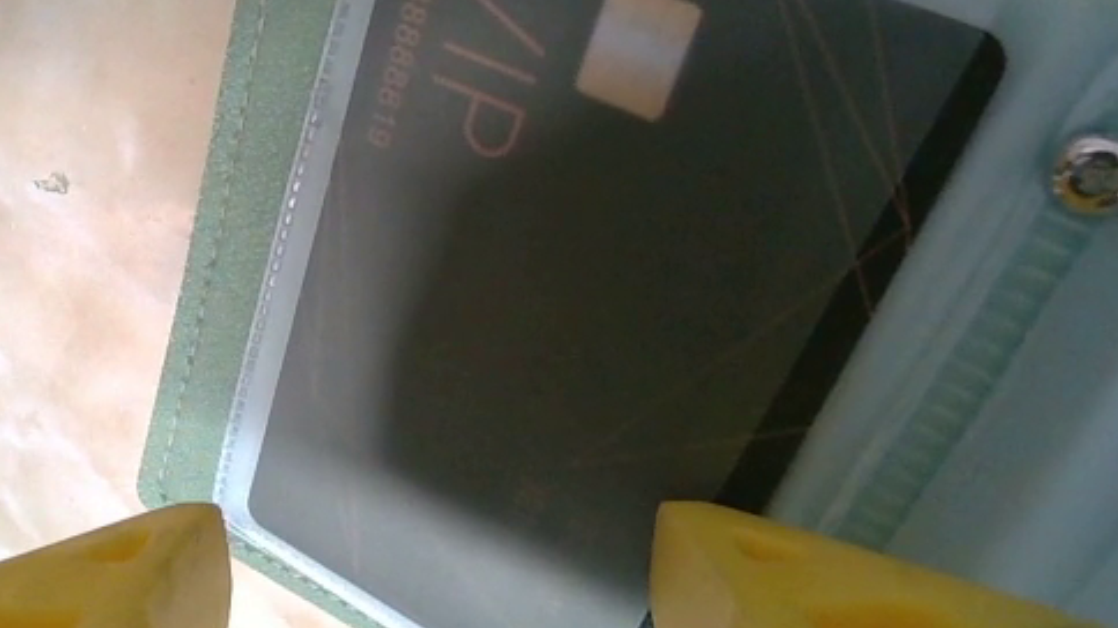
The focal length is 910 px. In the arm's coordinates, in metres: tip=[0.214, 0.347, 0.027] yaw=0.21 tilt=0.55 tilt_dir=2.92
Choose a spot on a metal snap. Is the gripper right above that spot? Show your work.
Metal snap: pixel (1086, 178)
Going straight down, the gripper lands at: (490, 493)
Error right in the picture ≈ 0.052 m
Error up in the picture ≈ 0.040 m
Picture right, in the arm's axes = (cos(yaw), sin(yaw)) = (cos(0.21), sin(0.21)) = (0.978, 0.208)
Picture up, in the arm's axes = (-sin(yaw), cos(yaw)) = (-0.208, 0.978)
Move = error right × picture right + error up × picture up = 0.052 × (0.978, 0.208) + 0.040 × (-0.208, 0.978) = (0.043, 0.050) m
New position = tip + move = (0.214, 0.347) + (0.043, 0.050) = (0.257, 0.397) m
Distance to move = √(0.043² + 0.050²) = 0.066 m
Lined up (within 0.02 m)? 0.066 ≥ 0.02, so no
